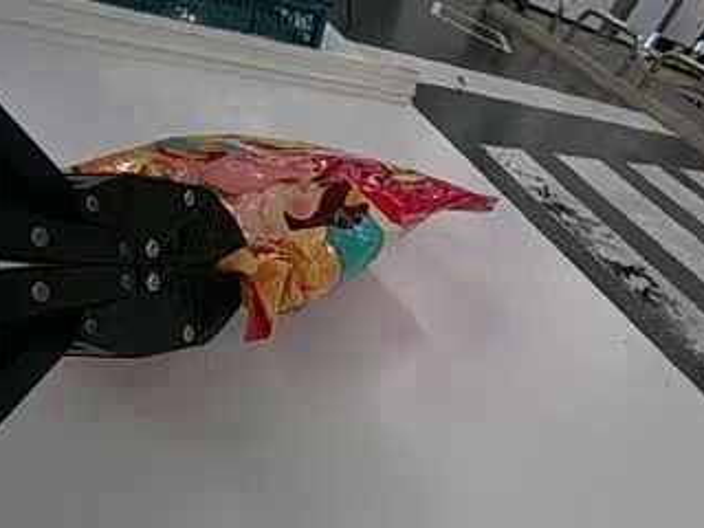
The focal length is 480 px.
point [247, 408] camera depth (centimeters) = 24.2
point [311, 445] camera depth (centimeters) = 23.6
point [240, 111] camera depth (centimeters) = 47.6
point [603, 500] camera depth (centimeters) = 26.2
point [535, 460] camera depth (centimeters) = 26.9
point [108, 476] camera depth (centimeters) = 20.2
